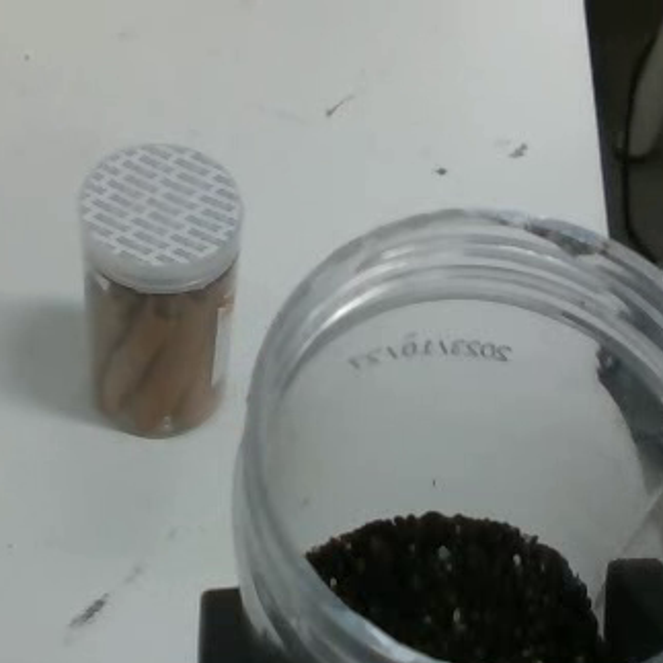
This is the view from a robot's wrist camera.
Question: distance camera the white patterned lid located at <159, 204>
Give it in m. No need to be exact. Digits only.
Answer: 0.48

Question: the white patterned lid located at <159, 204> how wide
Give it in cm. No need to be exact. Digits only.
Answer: 6

